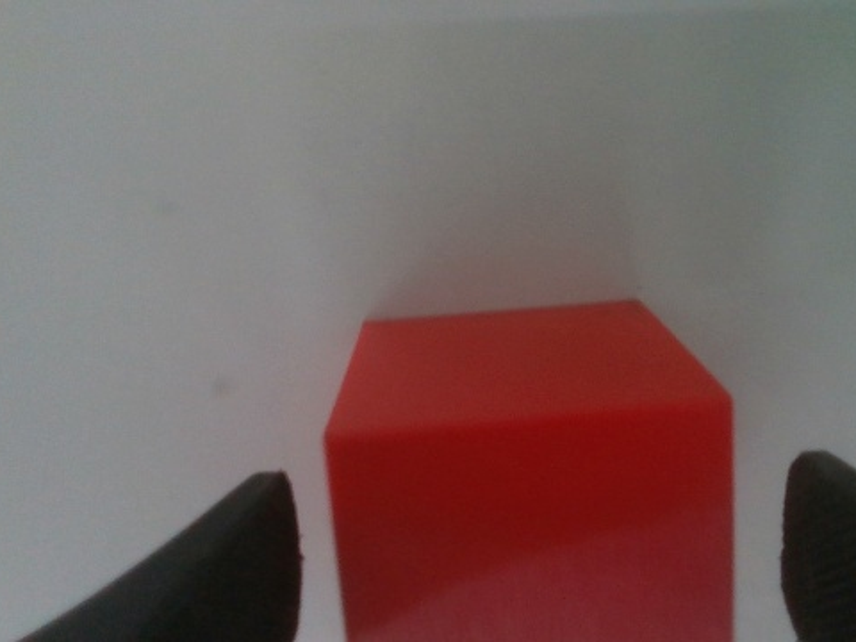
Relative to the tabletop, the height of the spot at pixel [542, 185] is 0 mm.
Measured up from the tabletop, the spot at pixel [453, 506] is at 53 mm.
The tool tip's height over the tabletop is 40 mm.
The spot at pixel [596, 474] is 53 mm above the tabletop.
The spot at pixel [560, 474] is 53 mm above the tabletop.
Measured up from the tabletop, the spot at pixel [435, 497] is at 53 mm.
